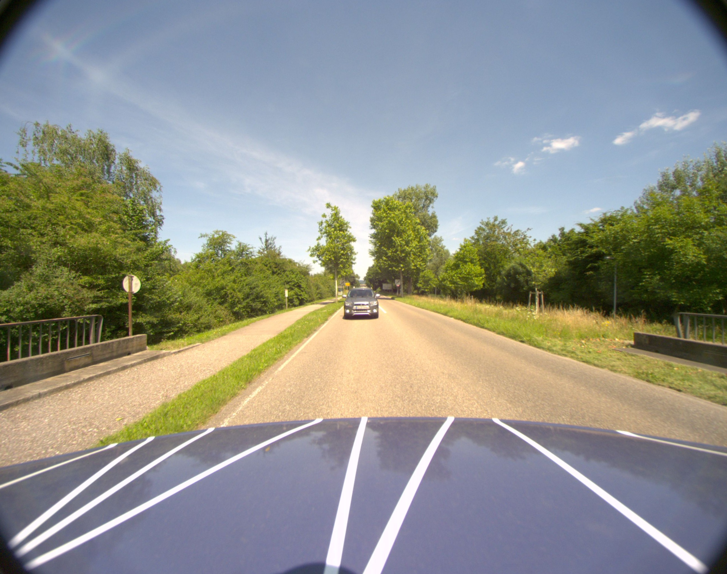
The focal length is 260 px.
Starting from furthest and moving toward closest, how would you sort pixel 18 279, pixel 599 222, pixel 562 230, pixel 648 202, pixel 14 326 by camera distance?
pixel 562 230
pixel 599 222
pixel 648 202
pixel 18 279
pixel 14 326

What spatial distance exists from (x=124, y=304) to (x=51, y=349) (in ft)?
6.68

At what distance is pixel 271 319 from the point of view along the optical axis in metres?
16.0

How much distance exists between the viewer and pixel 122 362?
5.72 meters

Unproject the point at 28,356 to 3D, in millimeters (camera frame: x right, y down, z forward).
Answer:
(-6479, 1275, 4913)

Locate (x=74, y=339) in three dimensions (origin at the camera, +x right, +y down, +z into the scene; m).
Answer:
(-7.72, 1.31, 6.79)

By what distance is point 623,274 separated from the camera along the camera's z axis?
15347 millimetres

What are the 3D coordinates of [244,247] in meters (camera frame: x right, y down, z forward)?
(-8.28, -2.89, 17.51)

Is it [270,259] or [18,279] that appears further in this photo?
[270,259]

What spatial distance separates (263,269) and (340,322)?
1589cm

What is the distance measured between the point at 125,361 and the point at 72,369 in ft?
3.42

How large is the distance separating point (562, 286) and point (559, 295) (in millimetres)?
1170

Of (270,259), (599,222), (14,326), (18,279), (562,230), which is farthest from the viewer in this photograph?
(562,230)

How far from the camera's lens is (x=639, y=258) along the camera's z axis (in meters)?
14.8

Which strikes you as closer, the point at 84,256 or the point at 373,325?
the point at 84,256

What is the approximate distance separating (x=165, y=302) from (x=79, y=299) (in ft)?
14.9

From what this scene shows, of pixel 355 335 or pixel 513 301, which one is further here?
pixel 513 301

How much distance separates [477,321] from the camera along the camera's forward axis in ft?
36.5

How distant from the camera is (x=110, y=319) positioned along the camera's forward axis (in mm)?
7658

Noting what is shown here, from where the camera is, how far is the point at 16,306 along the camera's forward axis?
534 centimetres

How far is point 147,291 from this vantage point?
319 inches

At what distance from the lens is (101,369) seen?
5238 mm

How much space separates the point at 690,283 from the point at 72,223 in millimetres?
27577
